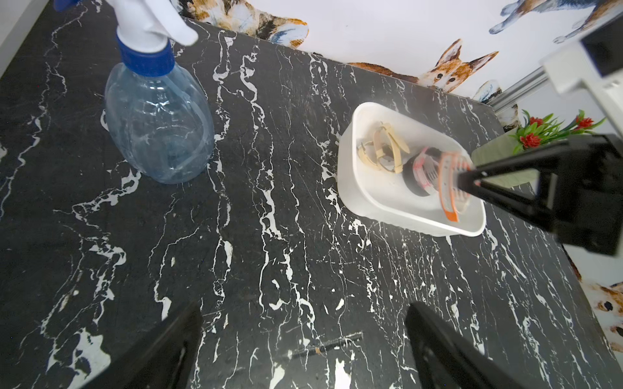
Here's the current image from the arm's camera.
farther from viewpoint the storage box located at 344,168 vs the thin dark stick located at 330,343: storage box
